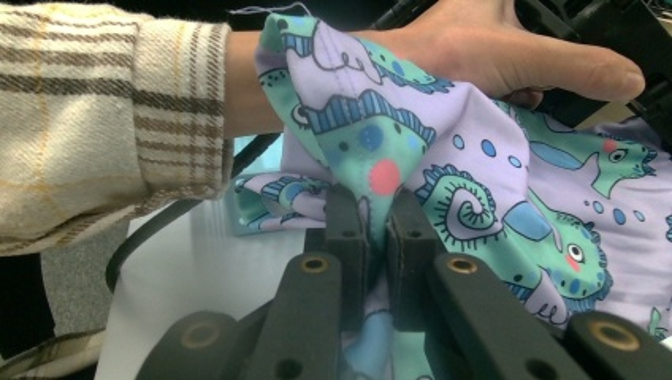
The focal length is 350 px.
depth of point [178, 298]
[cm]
About 29.2 cm from the camera.
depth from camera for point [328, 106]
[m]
I'd estimate 0.094 m.
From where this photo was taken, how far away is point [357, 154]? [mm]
I'd estimate 96 mm.
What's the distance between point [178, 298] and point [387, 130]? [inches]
Around 10.6 in.
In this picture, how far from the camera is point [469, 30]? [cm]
Roughly 16.4 cm from the viewpoint.
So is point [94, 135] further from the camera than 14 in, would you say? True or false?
False.
